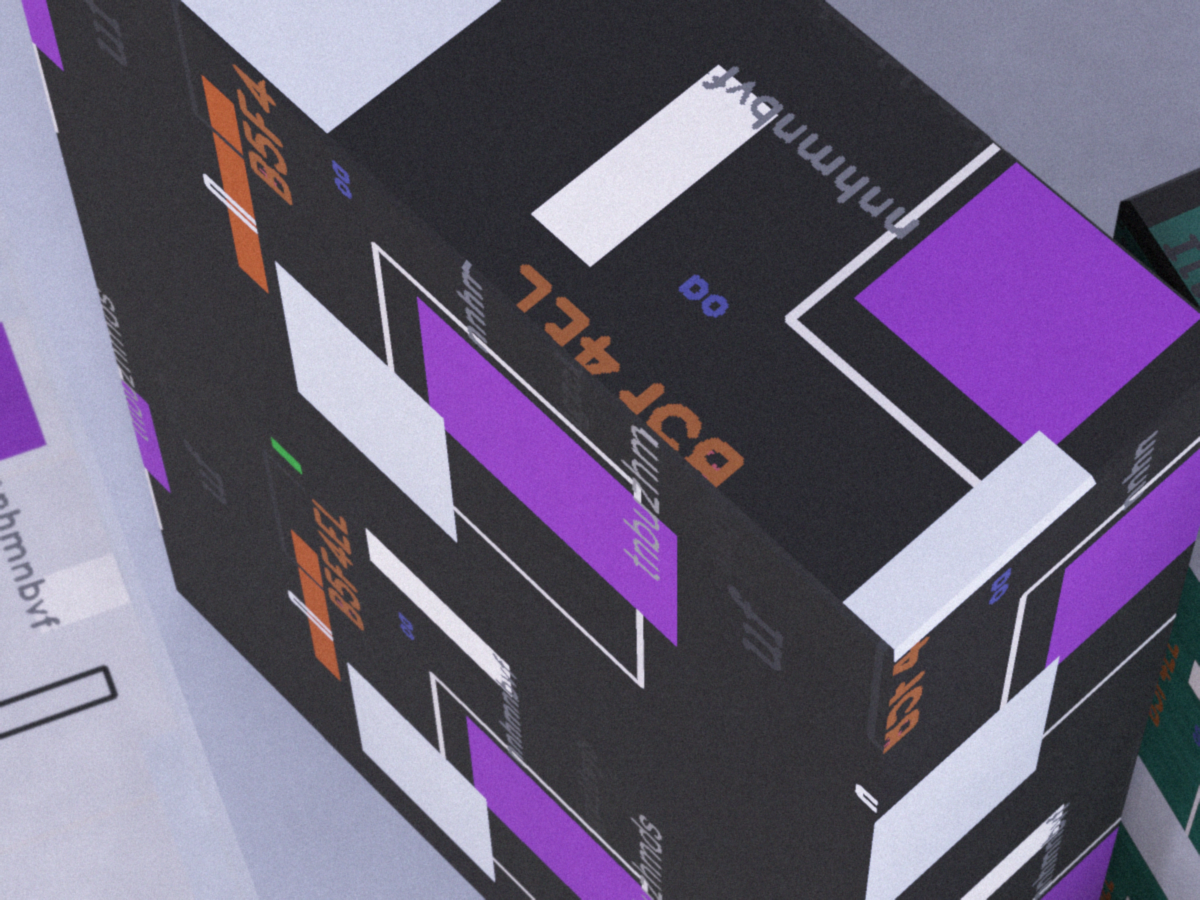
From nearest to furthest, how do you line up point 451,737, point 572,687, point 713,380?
point 713,380, point 572,687, point 451,737

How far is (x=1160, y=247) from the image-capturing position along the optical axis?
0.430 m

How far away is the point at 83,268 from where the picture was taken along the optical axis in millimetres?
662

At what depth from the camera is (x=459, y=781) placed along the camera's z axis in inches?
22.17

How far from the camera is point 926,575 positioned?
0.393 meters

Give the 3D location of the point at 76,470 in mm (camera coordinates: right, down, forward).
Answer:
(-234, 9, 1624)

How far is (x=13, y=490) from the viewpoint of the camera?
162.0cm

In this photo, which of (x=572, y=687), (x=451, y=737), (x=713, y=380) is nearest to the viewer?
(x=713, y=380)

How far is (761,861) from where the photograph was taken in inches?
18.52

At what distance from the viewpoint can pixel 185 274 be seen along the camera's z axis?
1.645 ft

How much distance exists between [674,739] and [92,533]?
1.167 m

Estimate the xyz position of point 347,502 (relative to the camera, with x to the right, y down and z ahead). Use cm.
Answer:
(-3.6, 0.7, 51.2)

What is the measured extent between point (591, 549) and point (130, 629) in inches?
45.76

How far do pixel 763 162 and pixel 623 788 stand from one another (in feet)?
0.368

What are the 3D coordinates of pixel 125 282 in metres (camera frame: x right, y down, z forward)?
(-0.069, -0.024, 0.528)

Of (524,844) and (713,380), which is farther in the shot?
(524,844)

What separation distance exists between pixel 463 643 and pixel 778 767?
8.3 cm

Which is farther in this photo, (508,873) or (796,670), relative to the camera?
(508,873)

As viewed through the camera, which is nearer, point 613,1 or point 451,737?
point 613,1

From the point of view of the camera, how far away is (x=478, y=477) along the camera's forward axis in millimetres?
459

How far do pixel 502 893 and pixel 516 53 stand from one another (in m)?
0.199

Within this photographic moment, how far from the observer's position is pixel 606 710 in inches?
18.91

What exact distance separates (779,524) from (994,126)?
0.290m
